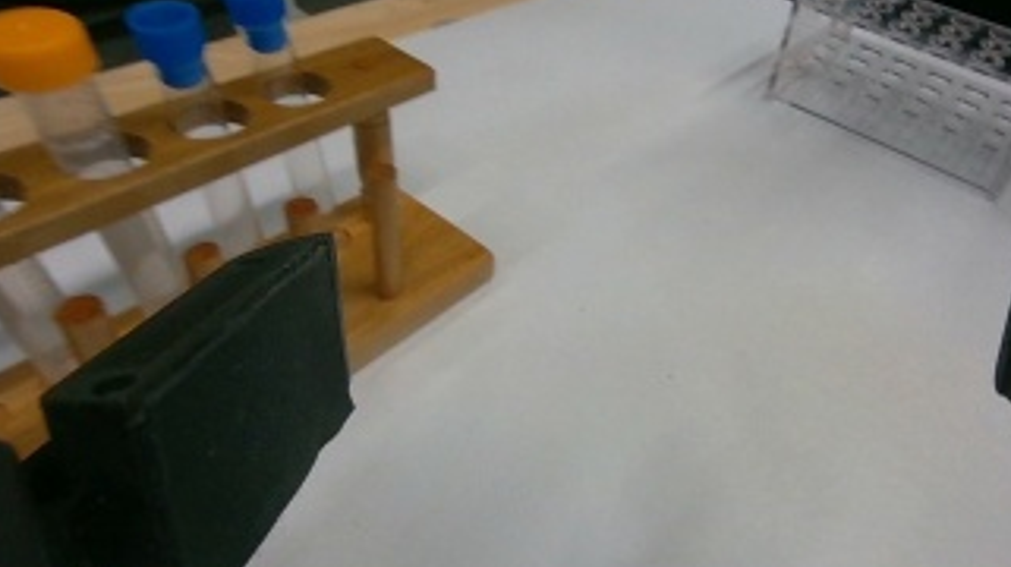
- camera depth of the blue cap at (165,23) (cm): 18.0
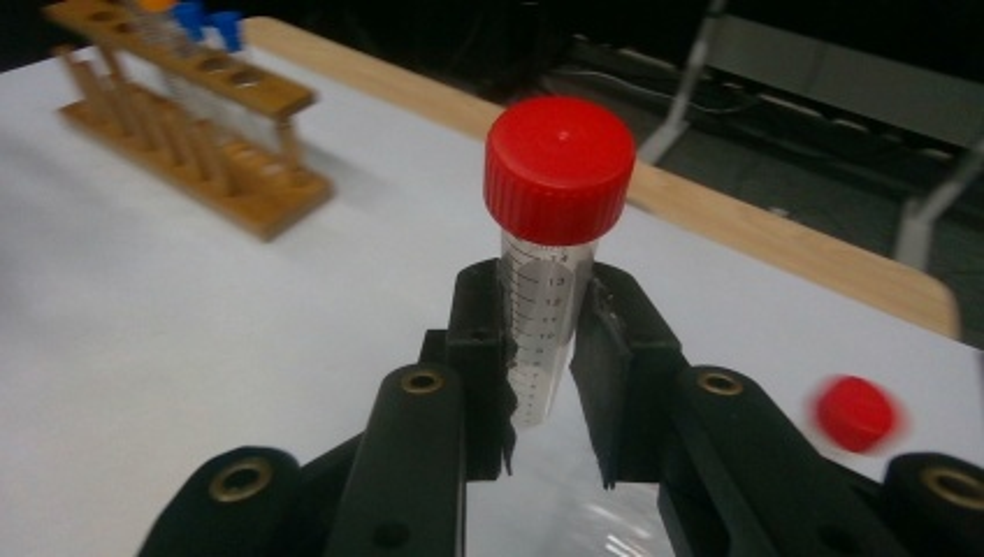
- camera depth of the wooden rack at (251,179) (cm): 36.5
